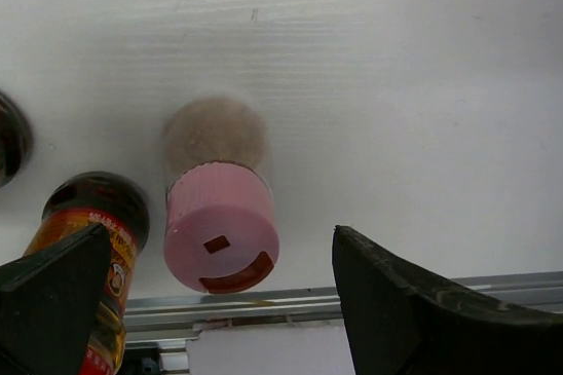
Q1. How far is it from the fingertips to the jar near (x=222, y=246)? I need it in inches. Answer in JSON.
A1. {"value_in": 0.4}

